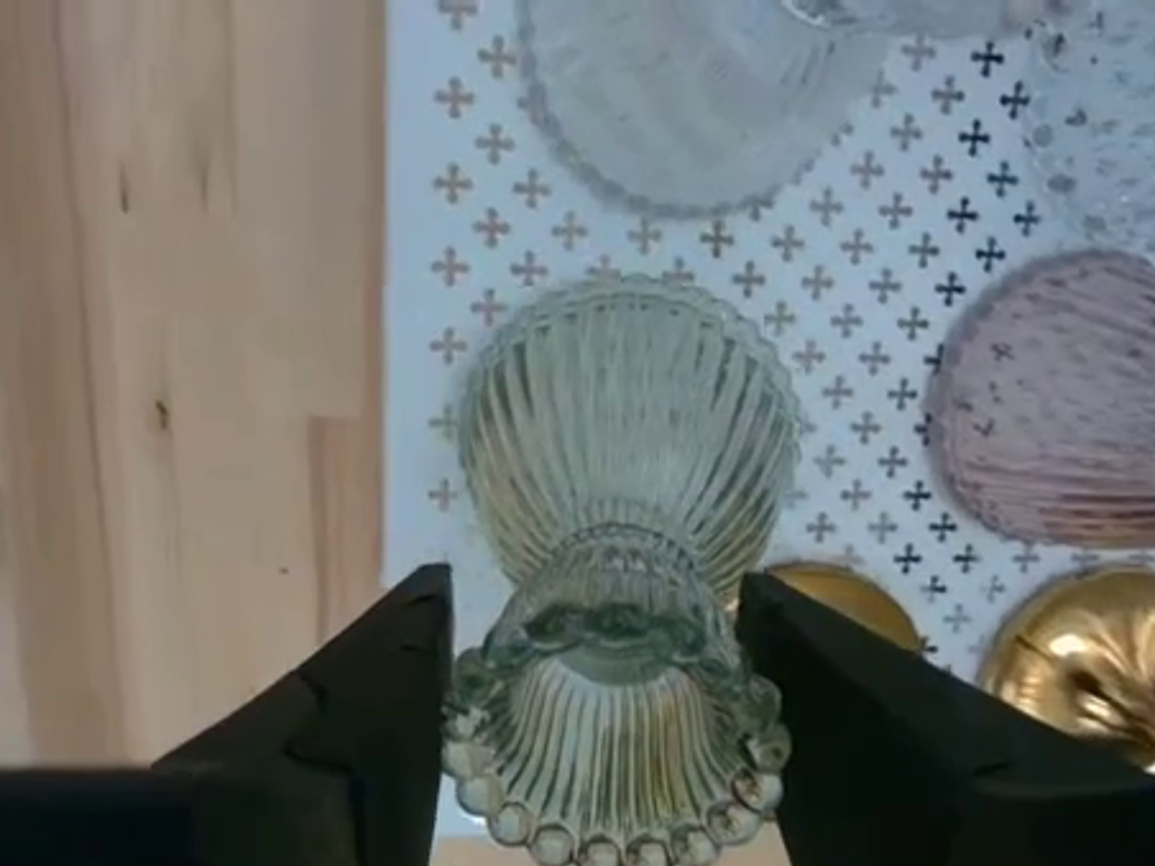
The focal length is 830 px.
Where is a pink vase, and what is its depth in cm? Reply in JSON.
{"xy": [1135, 407], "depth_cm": 16.3}
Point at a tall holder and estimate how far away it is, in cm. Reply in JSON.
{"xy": [1107, 655], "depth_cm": 20.4}
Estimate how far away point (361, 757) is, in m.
0.063
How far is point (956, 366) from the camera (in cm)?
19.0
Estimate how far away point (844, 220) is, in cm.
17.9
